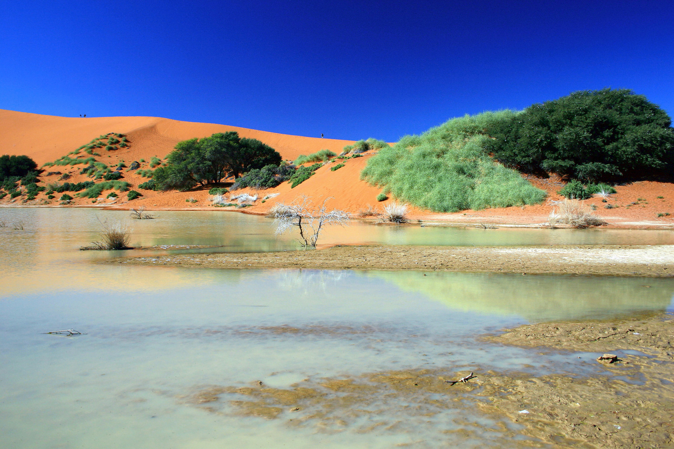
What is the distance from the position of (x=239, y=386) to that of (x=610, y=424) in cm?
271

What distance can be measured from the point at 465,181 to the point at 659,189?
1126 centimetres

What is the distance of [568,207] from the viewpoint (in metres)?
18.0

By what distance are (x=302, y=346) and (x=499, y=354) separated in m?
2.00

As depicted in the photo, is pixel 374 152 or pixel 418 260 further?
pixel 374 152

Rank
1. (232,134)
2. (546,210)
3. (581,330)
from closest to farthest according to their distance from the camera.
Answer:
(581,330) → (546,210) → (232,134)

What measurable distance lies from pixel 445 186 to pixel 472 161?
4.27 metres

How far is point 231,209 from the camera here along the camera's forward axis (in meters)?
31.8

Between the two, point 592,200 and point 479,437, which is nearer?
point 479,437

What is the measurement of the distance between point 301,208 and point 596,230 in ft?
41.2

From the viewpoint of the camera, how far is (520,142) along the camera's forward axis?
2633cm

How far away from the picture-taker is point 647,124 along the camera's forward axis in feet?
83.1

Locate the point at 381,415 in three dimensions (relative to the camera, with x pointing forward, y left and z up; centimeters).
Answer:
(279, -31, -134)

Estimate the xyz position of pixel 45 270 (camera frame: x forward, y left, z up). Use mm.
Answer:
(8172, 6028, -951)

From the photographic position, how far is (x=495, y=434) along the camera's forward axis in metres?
2.55

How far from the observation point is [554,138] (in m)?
26.2

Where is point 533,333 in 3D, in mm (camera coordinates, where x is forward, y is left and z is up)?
(4527, -2252, -1247)

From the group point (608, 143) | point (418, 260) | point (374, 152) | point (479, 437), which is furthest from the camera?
point (374, 152)

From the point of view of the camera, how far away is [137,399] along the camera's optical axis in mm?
3029

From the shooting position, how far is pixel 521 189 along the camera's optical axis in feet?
77.7

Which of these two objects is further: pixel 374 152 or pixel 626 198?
pixel 374 152

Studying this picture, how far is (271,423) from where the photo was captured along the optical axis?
2699 millimetres

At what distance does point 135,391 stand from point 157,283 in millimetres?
4350
